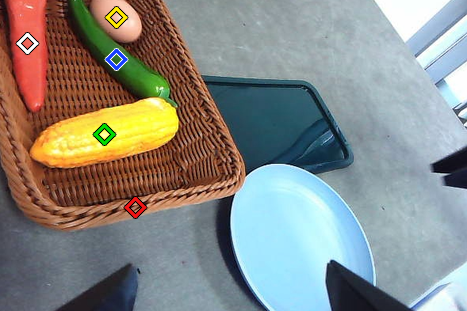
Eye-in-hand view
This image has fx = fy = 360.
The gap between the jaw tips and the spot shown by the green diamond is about 8 inches.
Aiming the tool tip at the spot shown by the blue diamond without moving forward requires 5 inches to the left and 2 inches up.
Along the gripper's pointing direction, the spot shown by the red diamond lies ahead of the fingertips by 6 inches.
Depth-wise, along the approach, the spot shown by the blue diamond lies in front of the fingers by 11 inches.
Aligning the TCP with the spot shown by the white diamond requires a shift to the left.
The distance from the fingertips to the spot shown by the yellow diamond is 14 inches.
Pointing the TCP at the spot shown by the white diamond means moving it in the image up.
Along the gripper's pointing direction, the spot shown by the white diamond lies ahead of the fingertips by 9 inches.
